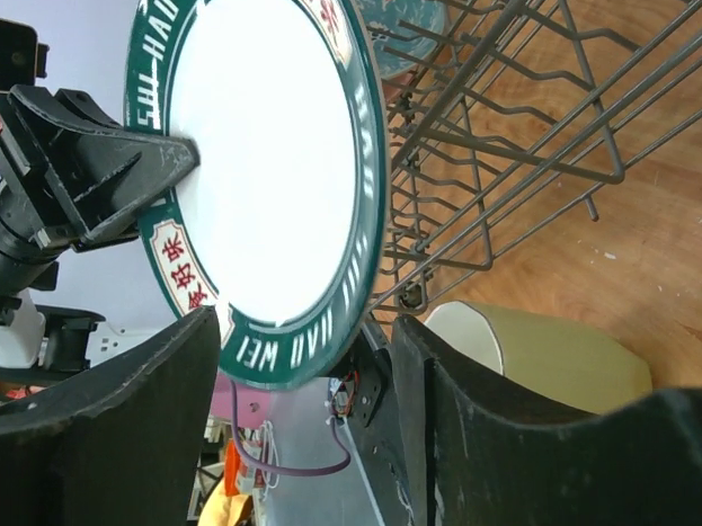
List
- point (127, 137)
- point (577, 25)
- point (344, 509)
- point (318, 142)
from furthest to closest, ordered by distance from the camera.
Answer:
1. point (344, 509)
2. point (577, 25)
3. point (127, 137)
4. point (318, 142)

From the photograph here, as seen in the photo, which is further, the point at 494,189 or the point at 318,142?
the point at 494,189

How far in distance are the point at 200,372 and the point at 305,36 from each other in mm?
122

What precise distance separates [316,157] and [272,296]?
7.0 centimetres

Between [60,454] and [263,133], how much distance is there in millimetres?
173

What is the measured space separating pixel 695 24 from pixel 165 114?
29.8 centimetres

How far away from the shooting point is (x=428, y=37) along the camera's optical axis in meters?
0.45

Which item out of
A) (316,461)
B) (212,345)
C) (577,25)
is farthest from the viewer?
(316,461)

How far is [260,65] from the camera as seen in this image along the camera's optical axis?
20.1cm

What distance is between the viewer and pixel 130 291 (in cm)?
82.4

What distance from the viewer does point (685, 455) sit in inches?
1.29

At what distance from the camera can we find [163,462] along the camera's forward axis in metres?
0.10

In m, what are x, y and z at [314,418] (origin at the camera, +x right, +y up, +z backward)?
(-0.056, -0.240, -0.744)

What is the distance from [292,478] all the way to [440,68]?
664 millimetres

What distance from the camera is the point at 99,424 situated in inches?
2.75

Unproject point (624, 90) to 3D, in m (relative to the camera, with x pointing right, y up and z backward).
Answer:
(0.173, 0.109, -0.313)

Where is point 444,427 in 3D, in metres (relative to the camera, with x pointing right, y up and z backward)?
(0.015, -0.027, -0.080)

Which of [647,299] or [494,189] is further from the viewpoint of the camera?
[494,189]

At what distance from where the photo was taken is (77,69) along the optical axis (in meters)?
0.66

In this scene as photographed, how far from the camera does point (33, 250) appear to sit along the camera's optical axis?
297 mm

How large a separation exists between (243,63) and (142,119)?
0.285 feet

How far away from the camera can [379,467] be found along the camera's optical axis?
530 millimetres

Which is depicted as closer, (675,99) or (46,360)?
(675,99)
